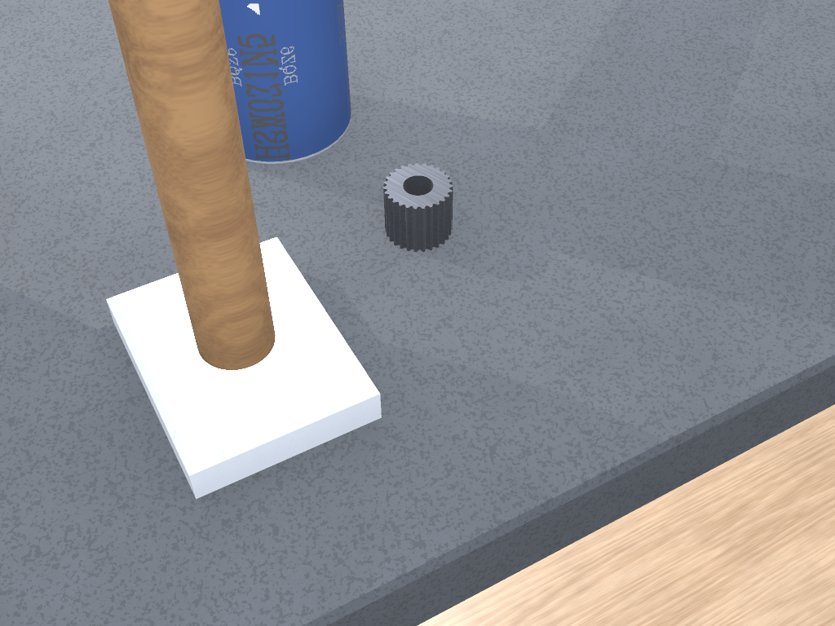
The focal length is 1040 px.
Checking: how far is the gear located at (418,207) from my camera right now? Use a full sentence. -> Along the camera's viewing axis, the gear located at (418,207) is 32.9 cm out.
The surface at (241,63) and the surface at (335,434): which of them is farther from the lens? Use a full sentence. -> Between the surface at (241,63) and the surface at (335,434), the greater distance from the camera belongs to the surface at (241,63).
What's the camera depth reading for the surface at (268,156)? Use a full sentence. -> From where the picture was taken, the surface at (268,156) is about 36.5 cm away.
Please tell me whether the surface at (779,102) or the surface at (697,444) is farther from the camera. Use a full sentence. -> Depth comparison of the surface at (779,102) and the surface at (697,444): the farther is the surface at (779,102).
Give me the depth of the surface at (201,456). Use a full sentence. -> From the lens, the surface at (201,456) is about 27.1 cm away.
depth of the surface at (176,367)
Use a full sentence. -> Relative to the camera, the surface at (176,367) sits at a depth of 29.1 cm.
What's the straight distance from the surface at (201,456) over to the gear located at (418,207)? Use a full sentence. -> The gear located at (418,207) lies at a distance from the surface at (201,456) of about 10.8 cm.
